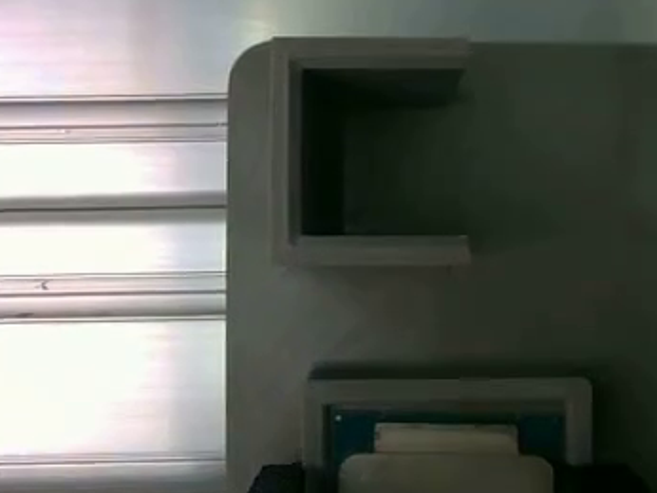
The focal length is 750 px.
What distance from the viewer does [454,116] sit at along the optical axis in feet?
0.529

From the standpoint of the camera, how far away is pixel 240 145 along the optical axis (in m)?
0.165

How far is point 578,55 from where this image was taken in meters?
0.159

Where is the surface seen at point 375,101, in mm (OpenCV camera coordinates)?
(10, -30, 155)

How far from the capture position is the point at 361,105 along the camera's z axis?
0.159 m

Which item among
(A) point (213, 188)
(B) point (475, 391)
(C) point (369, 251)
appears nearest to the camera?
(C) point (369, 251)

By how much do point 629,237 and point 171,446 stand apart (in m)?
0.111

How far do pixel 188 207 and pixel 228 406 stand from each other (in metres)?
0.045

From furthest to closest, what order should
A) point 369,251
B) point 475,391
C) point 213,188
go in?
point 213,188
point 475,391
point 369,251

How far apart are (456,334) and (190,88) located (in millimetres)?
81

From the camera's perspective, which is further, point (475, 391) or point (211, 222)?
point (211, 222)

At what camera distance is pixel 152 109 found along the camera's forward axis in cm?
17.2

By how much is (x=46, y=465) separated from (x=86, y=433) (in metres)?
0.012

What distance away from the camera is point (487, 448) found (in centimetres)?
14.9

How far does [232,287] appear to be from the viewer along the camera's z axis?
0.165 metres

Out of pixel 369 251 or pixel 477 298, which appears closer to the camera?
pixel 369 251

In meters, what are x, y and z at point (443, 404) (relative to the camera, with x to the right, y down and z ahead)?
(0.023, 0.032, 0.151)

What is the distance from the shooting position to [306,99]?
0.429 ft

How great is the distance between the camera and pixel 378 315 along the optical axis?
0.534 ft

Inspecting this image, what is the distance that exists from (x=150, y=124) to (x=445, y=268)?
0.241ft

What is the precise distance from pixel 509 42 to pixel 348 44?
0.054 metres

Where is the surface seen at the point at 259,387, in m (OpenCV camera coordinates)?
(-0.014, 0.030, 0.165)
